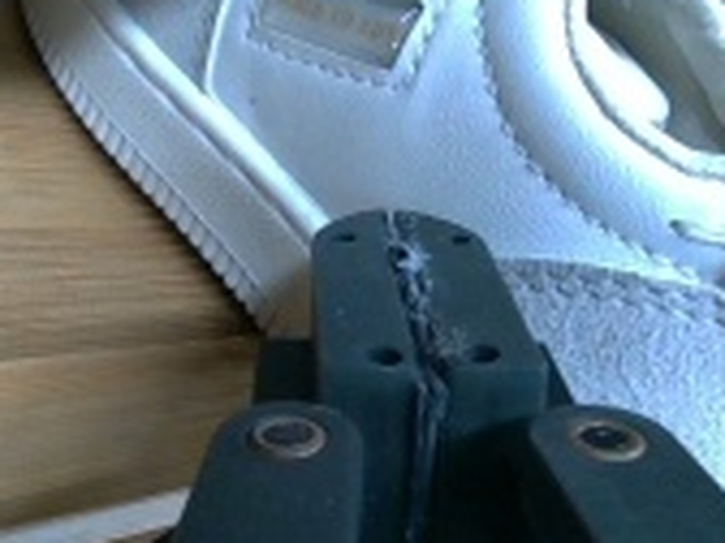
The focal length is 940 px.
**Question:** Answer this for the image: the point at column 101, row 433 closer to the camera than the point at column 532, row 364?
(A) Yes (B) No
**Answer:** B

**Question:** Find the depth of the point at column 6, row 467.
(A) 4.9 cm (B) 10.0 cm (C) 2.3 cm (D) 20.7 cm
**Answer:** B

**Question:** Camera distance of the point at column 485, row 359?
(A) 17.8 cm (B) 8.2 cm
**Answer:** B

**Question:** How far away does the point at column 580, row 247 sit from the point where this was shot?
(A) 18.0 cm (B) 6.3 cm (C) 10.7 cm
**Answer:** C

**Question:** If I'm looking through this camera, how far away is the point at column 6, row 239?
(A) 21.4 cm (B) 12.2 cm
**Answer:** B

